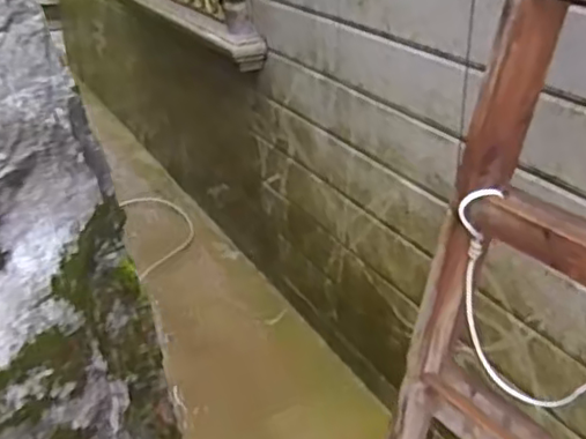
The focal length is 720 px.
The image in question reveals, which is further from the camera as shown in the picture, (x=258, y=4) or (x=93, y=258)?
(x=258, y=4)

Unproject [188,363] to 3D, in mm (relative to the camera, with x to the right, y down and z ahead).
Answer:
(-354, 490, 2449)

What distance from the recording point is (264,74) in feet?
7.26

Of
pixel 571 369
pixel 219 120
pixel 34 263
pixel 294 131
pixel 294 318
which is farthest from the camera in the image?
pixel 219 120

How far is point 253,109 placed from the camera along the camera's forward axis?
2357mm

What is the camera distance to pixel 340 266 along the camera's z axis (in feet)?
6.65

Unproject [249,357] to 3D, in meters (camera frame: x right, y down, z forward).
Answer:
(-0.144, 0.454, 2.360)

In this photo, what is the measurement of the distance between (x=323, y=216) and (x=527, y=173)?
0.83m

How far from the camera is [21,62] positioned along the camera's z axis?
596 mm

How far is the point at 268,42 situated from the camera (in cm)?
212.9

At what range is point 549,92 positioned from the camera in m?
1.20

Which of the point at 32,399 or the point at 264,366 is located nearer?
the point at 32,399

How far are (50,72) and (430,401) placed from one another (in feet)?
2.59

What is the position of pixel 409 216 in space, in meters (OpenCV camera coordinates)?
(0.271, -0.007, 1.658)

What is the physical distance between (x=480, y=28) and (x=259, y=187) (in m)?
1.28

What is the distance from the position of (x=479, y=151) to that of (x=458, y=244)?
14.9 cm

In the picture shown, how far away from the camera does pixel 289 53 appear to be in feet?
6.72

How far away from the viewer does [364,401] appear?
6.710ft

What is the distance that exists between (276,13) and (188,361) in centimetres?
118.8

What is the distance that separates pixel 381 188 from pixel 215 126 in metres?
1.18

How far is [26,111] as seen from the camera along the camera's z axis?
603 mm

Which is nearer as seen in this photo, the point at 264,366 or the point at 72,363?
the point at 72,363

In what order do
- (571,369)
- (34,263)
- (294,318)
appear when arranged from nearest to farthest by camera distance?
1. (34,263)
2. (571,369)
3. (294,318)
